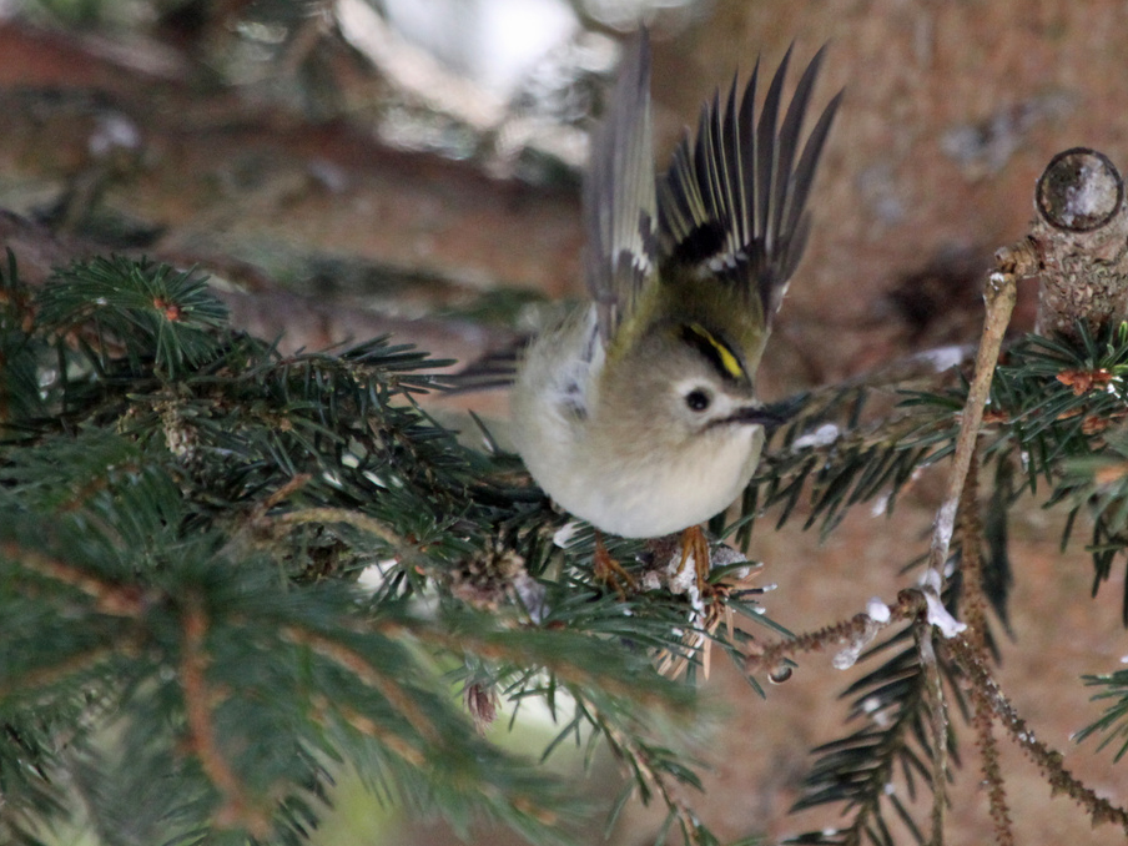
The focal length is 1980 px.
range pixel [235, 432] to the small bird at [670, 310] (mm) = 101
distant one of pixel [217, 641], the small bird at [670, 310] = small bird at [670, 310]
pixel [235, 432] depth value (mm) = 268
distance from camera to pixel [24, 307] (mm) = 281
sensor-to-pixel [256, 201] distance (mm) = 450
